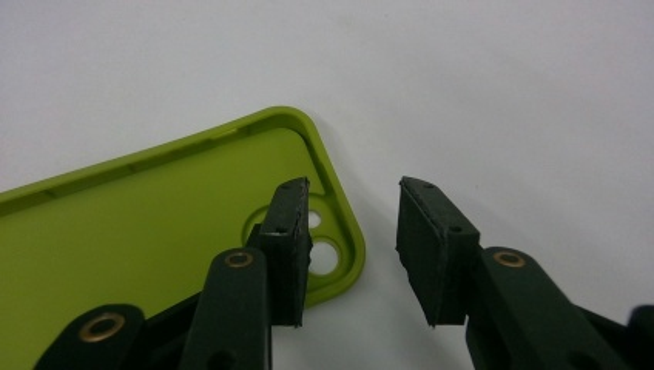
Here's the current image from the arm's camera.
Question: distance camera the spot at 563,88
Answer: Close to 0.154 metres.

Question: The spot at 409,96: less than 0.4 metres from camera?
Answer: yes

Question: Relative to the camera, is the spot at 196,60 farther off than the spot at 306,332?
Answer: yes

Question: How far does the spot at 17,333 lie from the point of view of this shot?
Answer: The depth is 0.112 metres.

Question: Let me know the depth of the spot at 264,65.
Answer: Approximately 0.159 metres.

